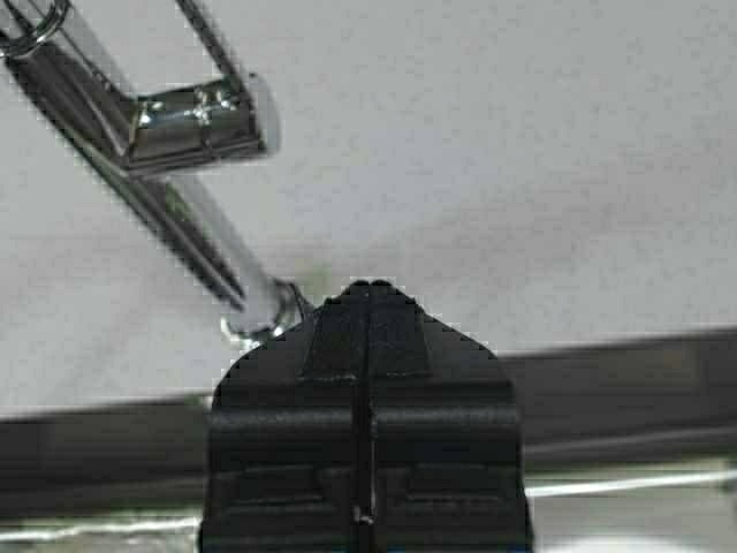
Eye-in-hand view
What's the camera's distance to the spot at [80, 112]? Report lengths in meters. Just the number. 0.307
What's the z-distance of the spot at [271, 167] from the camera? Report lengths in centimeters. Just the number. 57.4
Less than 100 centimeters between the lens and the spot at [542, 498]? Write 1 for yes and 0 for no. 1
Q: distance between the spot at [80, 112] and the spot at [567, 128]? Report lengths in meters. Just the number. 0.346
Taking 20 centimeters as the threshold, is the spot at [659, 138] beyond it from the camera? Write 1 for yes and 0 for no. 1
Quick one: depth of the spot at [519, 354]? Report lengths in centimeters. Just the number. 46.2
